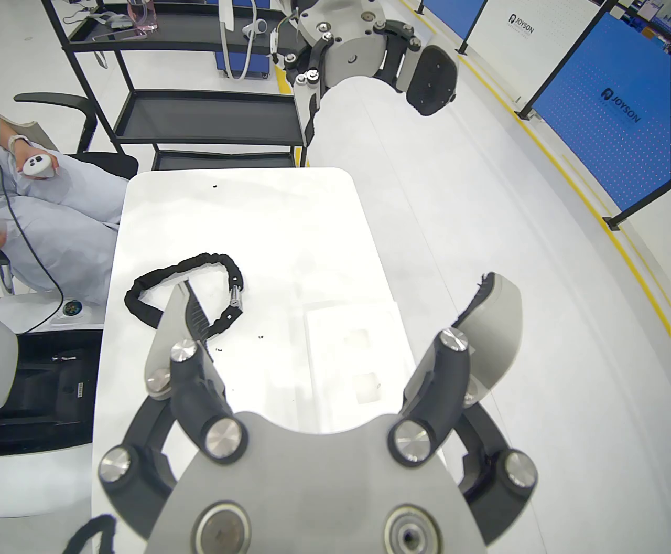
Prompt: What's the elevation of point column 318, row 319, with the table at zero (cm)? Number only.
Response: 4.0

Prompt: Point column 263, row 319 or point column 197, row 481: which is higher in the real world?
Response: point column 197, row 481

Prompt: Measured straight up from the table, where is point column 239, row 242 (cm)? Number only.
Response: 0.0

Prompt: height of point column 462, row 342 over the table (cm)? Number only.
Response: 45.4

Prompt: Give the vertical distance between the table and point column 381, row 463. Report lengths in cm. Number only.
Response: 45.7

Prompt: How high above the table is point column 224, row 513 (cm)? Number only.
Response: 45.6

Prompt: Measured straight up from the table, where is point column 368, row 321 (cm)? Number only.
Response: 3.5

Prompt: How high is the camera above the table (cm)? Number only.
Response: 52.2

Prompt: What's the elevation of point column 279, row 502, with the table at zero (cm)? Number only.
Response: 45.7

